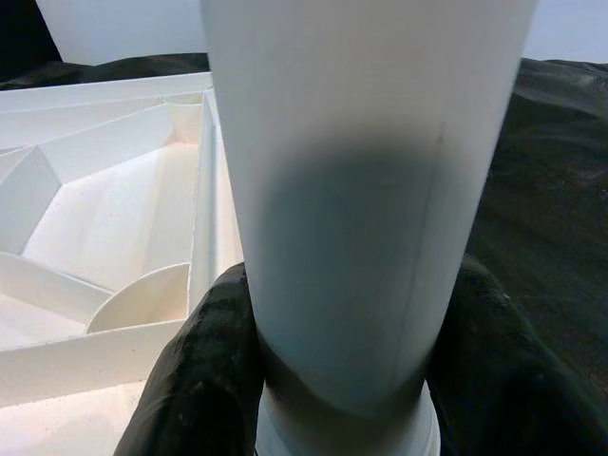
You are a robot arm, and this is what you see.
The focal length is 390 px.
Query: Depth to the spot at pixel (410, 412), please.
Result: Roughly 2.9 inches.
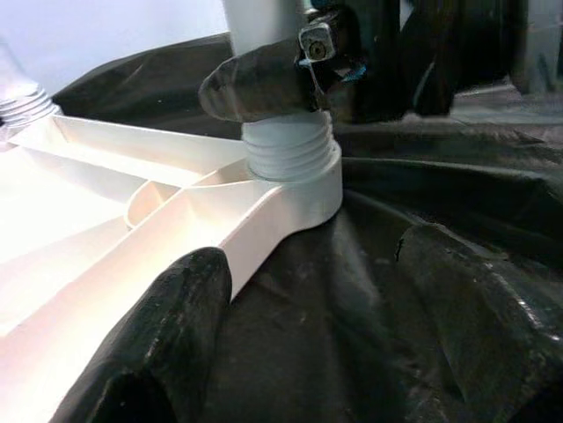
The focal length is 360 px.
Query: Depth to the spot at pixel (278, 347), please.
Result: Roughly 5.8 inches.
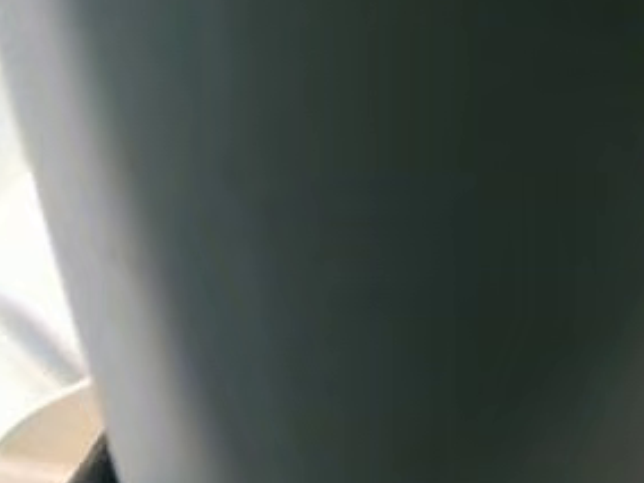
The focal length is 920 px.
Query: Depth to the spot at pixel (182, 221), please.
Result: Roughly 1.9 inches.
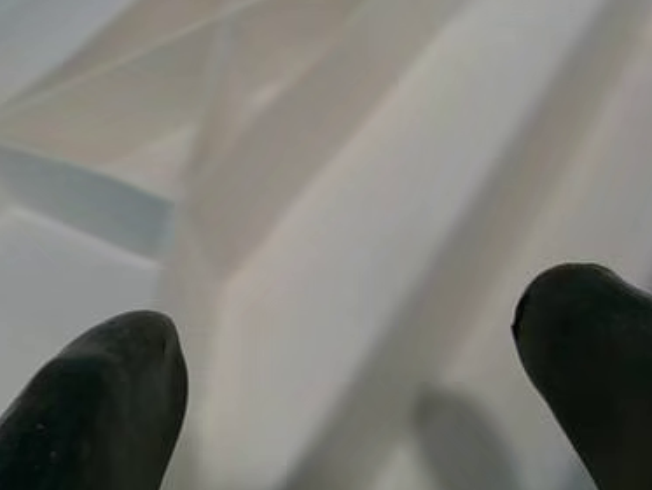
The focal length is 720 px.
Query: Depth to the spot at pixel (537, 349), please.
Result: Roughly 4.0 inches.
